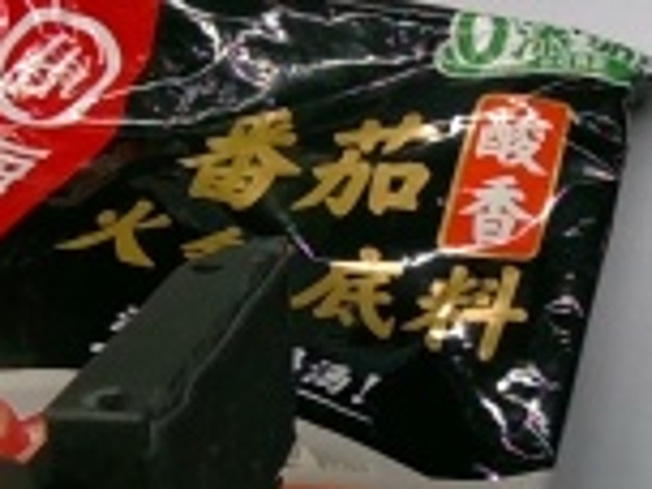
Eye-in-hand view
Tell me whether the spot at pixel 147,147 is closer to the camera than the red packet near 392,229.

nope

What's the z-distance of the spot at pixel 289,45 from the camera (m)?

around 0.175 m

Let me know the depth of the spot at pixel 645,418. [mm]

around 148 mm

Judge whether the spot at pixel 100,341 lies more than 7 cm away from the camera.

yep

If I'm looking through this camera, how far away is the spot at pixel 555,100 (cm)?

around 15.3 cm

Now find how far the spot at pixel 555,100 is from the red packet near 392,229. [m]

around 0.036 m

